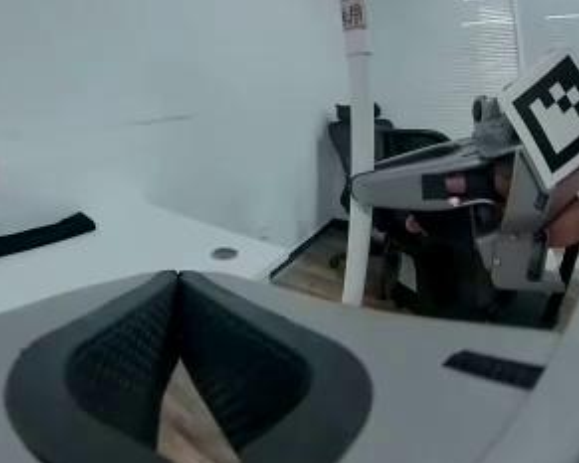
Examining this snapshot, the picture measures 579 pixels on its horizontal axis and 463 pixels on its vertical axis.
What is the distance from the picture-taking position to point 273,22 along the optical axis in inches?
57.41

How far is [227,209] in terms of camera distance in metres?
1.48

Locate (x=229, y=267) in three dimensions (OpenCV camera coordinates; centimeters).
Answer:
(-12.9, 8.3, 69.2)

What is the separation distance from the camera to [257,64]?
141.2 centimetres

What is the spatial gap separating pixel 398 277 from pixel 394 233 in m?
0.18

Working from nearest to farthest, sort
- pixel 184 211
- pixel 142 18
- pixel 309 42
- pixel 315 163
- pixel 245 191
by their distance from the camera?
pixel 142 18 < pixel 184 211 < pixel 245 191 < pixel 309 42 < pixel 315 163

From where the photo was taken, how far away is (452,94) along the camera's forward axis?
6.480ft

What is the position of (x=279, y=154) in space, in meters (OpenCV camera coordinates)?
(-0.046, -0.450, 1.779)

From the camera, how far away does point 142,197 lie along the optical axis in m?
1.02

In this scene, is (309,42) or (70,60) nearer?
(70,60)

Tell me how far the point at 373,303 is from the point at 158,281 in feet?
6.15

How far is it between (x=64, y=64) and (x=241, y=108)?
2.942 ft

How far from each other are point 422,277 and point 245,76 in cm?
117.1

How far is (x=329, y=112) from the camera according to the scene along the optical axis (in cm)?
230.5

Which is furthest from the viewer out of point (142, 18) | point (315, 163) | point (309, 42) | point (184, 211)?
point (315, 163)

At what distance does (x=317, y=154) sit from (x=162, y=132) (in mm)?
1425

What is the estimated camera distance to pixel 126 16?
0.72m

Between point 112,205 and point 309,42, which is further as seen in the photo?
point 309,42

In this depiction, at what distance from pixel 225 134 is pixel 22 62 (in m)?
0.93

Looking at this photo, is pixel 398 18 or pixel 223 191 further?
pixel 398 18

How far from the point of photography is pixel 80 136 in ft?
2.41

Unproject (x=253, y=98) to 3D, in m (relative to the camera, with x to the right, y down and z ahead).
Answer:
(-0.156, -0.674, 1.450)

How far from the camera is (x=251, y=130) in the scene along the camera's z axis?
1.50m
